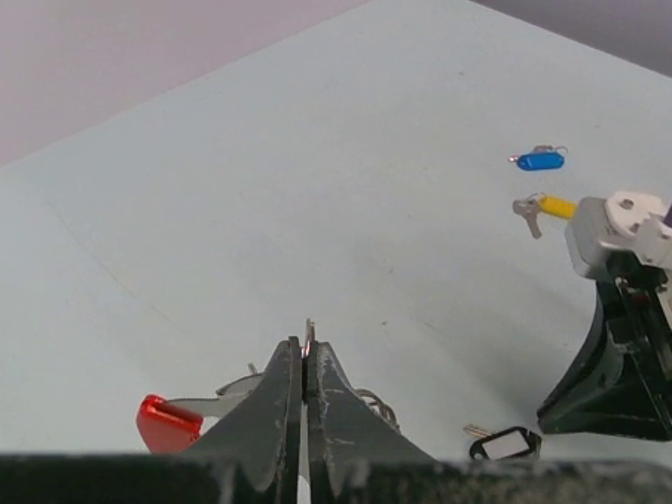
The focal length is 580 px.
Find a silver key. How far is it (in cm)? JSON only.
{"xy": [525, 207], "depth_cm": 56.7}
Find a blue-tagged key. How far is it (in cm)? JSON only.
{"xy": [541, 158], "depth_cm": 61.3}
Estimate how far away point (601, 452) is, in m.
0.404
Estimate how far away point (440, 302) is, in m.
0.497
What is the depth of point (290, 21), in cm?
81.8
